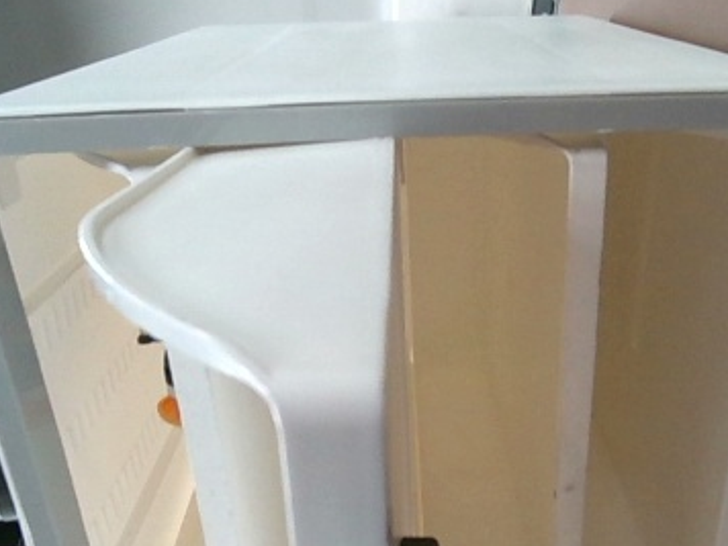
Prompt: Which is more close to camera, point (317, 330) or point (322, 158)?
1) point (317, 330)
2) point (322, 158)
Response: 1)

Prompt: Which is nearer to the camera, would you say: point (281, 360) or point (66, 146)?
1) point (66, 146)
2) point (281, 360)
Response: 2)

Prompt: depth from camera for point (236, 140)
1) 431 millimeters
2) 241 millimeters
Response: 2)

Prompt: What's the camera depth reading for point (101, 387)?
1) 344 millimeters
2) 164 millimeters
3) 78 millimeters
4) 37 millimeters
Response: 1)

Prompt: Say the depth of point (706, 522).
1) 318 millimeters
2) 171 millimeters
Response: 1)

